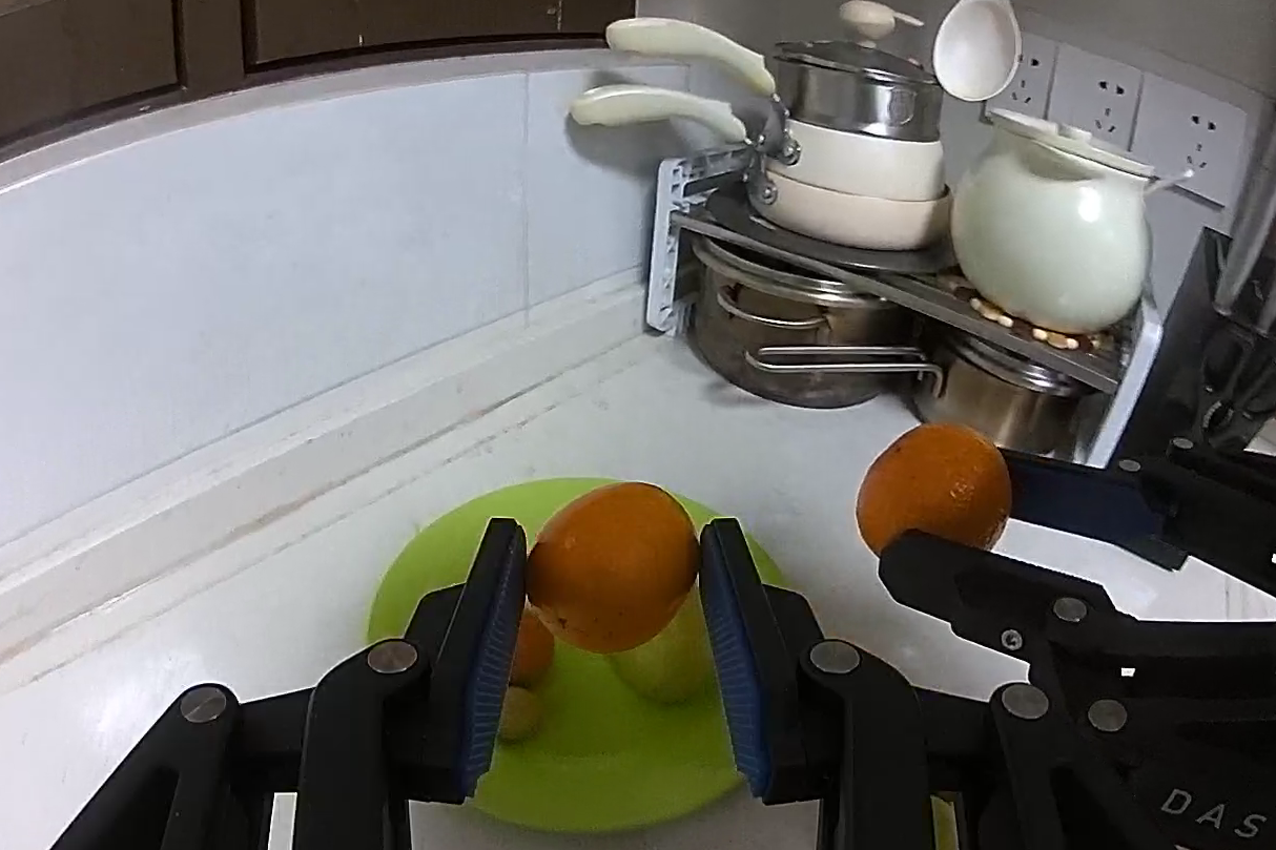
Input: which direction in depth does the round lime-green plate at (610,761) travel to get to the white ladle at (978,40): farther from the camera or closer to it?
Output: farther
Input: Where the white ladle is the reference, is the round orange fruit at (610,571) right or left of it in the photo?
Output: left
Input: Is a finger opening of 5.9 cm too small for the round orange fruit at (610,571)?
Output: no
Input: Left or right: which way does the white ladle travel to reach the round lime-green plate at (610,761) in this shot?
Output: left
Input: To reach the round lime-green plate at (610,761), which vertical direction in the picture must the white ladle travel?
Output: down
